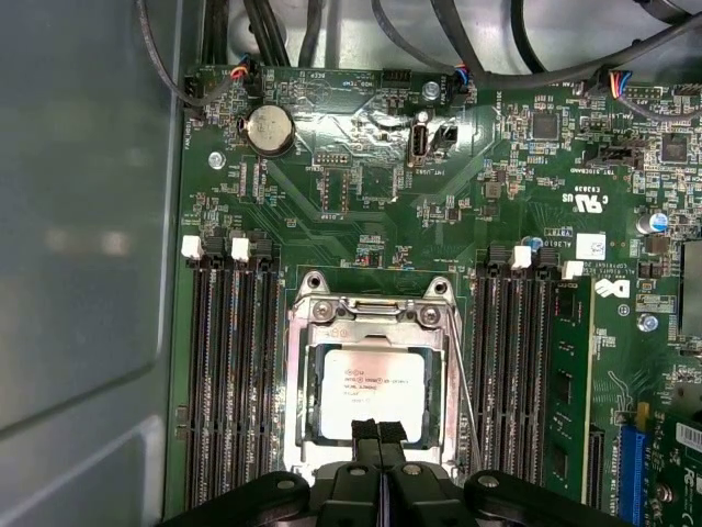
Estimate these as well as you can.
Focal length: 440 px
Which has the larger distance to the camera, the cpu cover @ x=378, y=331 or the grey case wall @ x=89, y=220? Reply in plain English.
The cpu cover, I'd say.
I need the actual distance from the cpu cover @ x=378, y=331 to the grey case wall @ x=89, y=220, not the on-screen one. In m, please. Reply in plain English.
Around 0.114 meters.
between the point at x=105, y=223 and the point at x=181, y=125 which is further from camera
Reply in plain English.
That's the point at x=181, y=125.
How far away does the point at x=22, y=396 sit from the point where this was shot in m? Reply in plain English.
About 0.110 meters.
